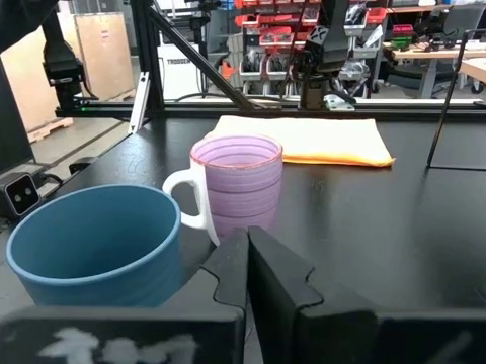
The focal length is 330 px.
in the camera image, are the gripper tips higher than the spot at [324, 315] yes
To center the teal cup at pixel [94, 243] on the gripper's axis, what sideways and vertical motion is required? 8.6 cm to the left, then 5.3 cm down
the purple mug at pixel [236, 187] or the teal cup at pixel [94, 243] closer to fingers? teal cup
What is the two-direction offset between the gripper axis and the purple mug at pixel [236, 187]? 0.9 cm to the right, then 4.5 cm down
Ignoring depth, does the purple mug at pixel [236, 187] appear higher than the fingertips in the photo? yes
